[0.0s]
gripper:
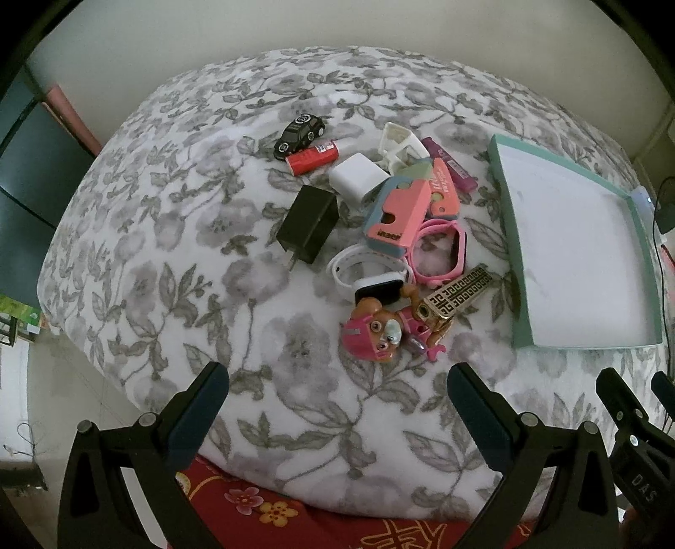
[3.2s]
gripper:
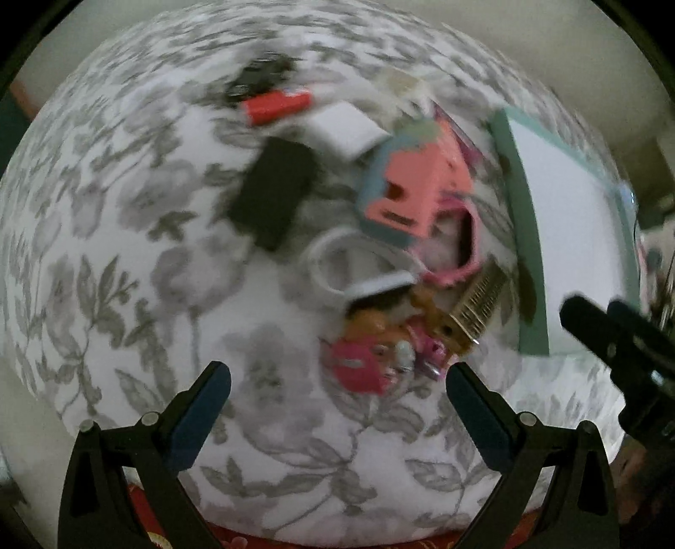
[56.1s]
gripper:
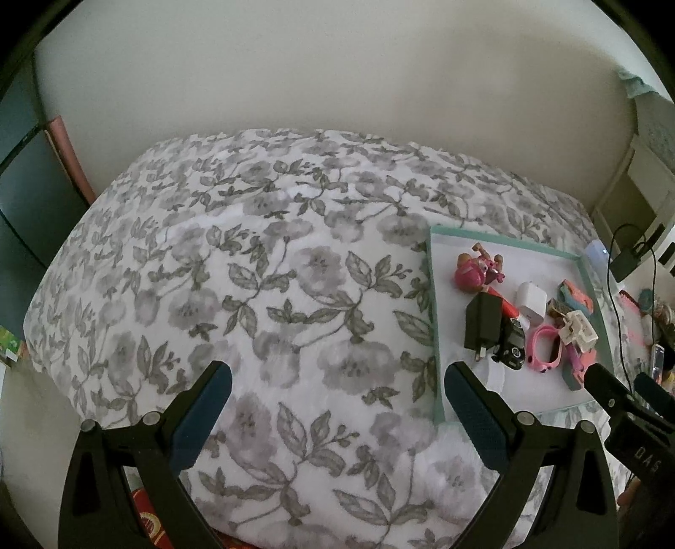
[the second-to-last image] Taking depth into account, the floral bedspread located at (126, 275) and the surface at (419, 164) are 21.4 centimetres apart.
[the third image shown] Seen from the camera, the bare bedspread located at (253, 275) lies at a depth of 30.6 centimetres.
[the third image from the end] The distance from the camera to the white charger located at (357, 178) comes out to 21.3 centimetres.
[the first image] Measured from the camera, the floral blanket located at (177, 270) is 23.5 centimetres away.
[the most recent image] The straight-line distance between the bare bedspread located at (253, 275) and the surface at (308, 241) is 8.3 centimetres.
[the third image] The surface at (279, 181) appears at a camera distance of 40.6 centimetres.
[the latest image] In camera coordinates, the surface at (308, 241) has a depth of 33.1 centimetres.
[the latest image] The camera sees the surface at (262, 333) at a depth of 26.6 centimetres.
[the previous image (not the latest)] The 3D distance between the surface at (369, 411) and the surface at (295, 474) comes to 6.8 centimetres.
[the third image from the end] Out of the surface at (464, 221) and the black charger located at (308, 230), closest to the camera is the black charger located at (308, 230).
